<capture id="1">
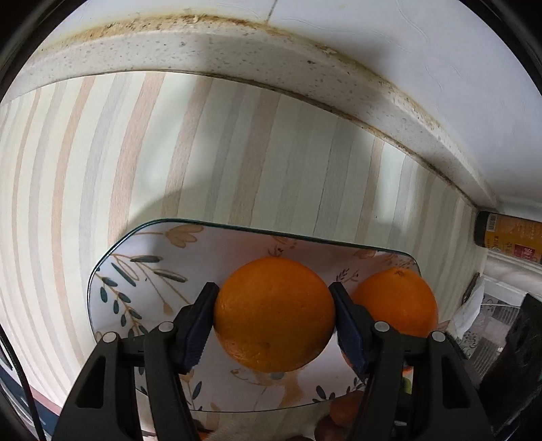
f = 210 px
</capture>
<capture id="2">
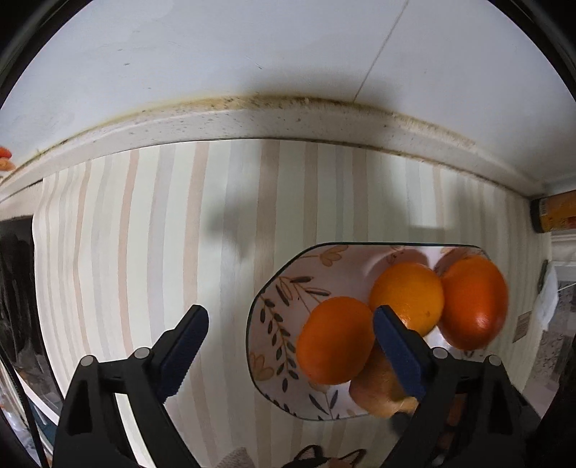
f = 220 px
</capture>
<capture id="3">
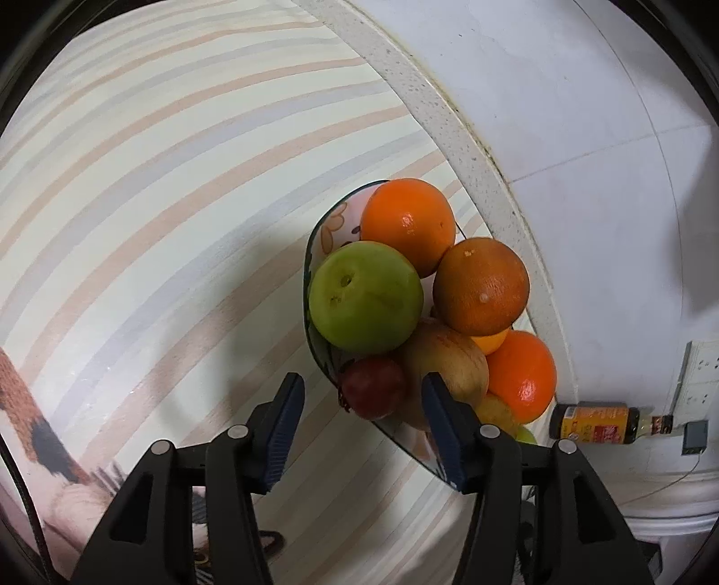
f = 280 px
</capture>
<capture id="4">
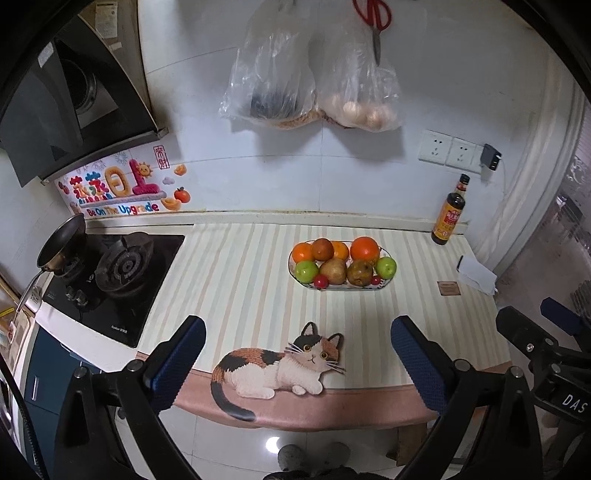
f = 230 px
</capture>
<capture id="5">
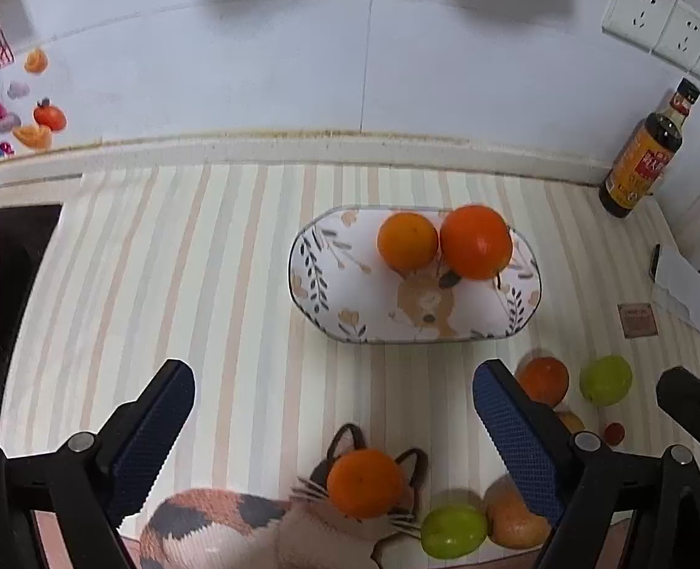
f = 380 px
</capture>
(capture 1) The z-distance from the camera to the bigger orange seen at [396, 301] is 96mm.
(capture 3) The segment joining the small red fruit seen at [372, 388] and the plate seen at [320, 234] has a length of 81mm.
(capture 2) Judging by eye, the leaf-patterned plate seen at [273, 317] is 160mm from the camera.
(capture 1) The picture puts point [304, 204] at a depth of 138mm.
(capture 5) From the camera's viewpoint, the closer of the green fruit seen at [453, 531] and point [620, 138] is the green fruit seen at [453, 531].
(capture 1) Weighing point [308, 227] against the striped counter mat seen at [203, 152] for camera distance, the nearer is the striped counter mat seen at [203, 152].
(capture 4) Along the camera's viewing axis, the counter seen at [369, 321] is 484mm out.
